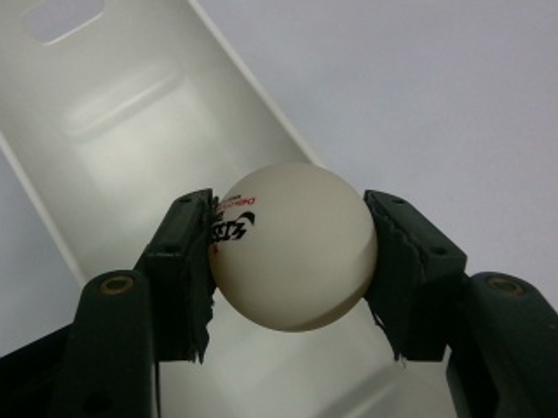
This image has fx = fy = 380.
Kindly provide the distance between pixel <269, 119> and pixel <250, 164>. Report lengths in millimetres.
approx 33 mm
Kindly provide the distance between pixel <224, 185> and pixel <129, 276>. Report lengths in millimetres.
approx 164 mm
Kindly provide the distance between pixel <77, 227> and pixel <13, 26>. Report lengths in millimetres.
approx 108 mm
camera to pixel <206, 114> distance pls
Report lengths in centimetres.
Looks like 24.2 cm.
